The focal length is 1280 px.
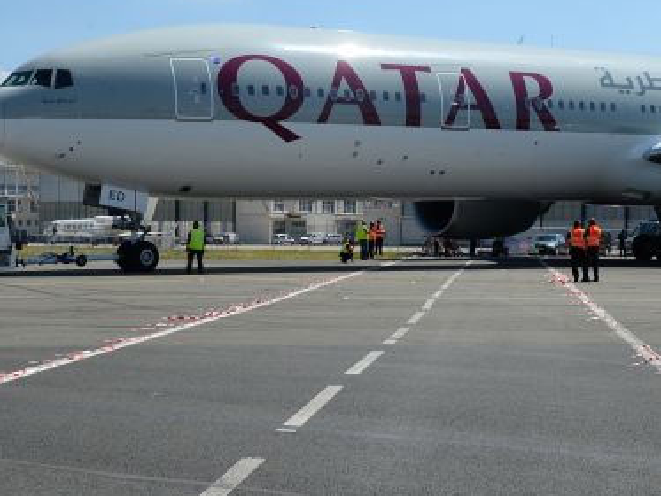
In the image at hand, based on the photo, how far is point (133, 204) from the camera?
2917 cm

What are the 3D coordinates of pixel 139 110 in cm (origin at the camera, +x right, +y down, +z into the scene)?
(-413, -298, 2792)

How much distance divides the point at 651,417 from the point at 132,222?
22806mm

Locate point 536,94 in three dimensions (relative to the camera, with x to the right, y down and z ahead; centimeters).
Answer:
(527, -393, 3237)

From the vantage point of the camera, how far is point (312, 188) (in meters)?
30.8

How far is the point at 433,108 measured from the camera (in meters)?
30.6

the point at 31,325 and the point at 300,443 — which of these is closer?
the point at 300,443

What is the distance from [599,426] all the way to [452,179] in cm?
2366

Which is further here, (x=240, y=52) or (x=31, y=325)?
(x=240, y=52)

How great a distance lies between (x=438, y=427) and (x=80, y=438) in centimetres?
237

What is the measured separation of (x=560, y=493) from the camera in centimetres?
665

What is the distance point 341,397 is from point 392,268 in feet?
83.2

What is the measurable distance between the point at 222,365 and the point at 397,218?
6561 centimetres

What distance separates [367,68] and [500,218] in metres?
8.82

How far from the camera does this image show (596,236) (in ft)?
91.2

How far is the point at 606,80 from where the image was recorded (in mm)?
33757

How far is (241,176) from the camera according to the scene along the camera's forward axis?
29370mm

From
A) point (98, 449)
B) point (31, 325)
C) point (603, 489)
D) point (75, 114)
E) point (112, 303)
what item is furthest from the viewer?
point (75, 114)

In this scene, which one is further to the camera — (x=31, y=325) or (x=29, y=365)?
(x=31, y=325)

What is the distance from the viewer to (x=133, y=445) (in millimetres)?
8128

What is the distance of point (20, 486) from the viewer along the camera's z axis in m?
6.95

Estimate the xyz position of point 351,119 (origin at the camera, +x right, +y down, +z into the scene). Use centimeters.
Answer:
(50, -299, 2969)

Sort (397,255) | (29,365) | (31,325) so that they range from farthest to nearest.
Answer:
(397,255)
(31,325)
(29,365)
